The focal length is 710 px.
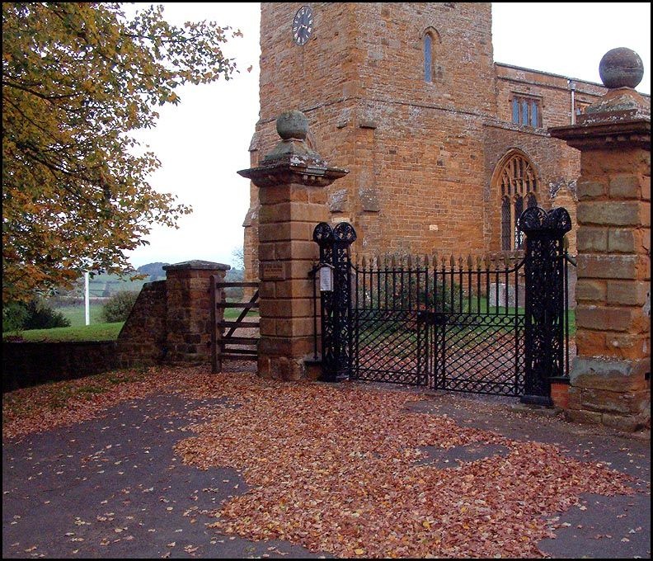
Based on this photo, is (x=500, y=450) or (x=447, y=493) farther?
(x=500, y=450)

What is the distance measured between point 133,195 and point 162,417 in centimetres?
350

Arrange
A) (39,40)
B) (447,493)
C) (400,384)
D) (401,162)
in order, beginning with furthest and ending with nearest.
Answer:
(401,162) > (400,384) > (39,40) > (447,493)

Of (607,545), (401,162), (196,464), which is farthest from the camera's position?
(401,162)

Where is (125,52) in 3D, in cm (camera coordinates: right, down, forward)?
(-243, -276, 861)

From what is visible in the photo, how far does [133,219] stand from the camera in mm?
11023

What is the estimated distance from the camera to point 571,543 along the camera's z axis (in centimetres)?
456

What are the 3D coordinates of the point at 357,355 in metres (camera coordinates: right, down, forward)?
(0.46, 1.10, 10.51)

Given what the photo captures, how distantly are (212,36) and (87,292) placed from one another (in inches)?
743

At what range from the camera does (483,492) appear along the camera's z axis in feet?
18.0

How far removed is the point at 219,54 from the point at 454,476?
23.2ft

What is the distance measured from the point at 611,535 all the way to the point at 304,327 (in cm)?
640

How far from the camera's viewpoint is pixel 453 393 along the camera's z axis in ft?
31.4

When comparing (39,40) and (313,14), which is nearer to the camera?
(39,40)

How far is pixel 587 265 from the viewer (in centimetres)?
759

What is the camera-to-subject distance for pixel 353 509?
5266 mm

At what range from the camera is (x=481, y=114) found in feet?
84.5

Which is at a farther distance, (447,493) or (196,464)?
(196,464)

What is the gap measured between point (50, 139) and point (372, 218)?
14.3m

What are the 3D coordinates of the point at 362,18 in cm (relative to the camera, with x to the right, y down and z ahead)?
(116, -847, 2302)

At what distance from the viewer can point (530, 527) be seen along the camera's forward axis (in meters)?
4.80

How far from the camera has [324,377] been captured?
1045 centimetres

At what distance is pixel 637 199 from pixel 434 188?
57.6ft
